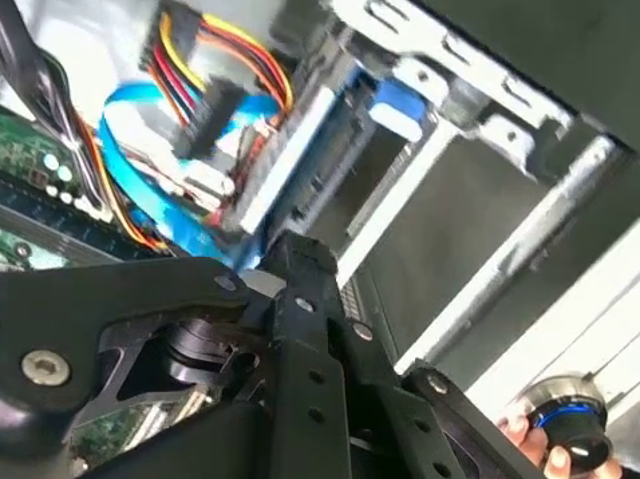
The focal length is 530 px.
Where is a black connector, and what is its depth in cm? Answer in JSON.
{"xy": [221, 98], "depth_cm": 14.1}
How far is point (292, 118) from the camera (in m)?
0.209
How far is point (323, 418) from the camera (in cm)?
8.2
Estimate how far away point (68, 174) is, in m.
0.318
